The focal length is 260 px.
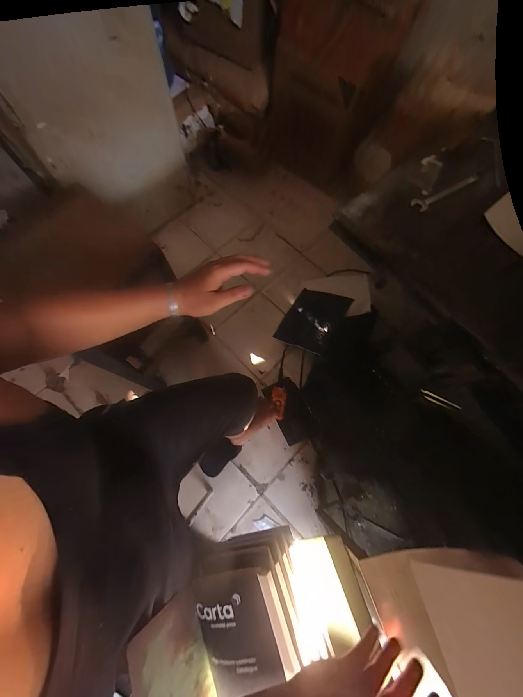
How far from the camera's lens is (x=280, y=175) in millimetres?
1204

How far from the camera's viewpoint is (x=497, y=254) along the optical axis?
1.312ft

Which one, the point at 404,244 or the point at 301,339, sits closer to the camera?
the point at 404,244

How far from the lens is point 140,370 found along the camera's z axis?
0.86 m

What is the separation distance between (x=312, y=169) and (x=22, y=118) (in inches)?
39.66

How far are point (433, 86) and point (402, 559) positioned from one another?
3.767ft

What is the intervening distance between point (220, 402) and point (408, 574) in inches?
15.74

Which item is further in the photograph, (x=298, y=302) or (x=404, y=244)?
(x=298, y=302)

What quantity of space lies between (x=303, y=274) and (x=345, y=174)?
0.45 m

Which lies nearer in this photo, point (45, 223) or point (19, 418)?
point (19, 418)

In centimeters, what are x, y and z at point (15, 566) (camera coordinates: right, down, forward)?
(-14.7, 13.0, 15.6)

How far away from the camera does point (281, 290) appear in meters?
1.15

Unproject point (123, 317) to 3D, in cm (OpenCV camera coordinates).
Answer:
(-20.9, -4.7, 39.5)

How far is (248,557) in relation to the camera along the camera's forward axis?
453mm

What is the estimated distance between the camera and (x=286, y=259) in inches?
47.61

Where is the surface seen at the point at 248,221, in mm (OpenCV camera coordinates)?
(-58, -584, 1204)

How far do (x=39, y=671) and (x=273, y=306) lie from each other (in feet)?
3.48

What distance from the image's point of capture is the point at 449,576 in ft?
1.12

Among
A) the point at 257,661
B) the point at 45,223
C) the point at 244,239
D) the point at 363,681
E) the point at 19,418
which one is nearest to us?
the point at 19,418

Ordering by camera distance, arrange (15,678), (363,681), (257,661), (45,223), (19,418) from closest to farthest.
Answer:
(15,678)
(19,418)
(363,681)
(257,661)
(45,223)

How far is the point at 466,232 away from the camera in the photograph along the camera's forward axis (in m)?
0.40

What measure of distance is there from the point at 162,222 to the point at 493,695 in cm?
146.1

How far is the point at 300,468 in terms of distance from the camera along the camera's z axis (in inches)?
38.11
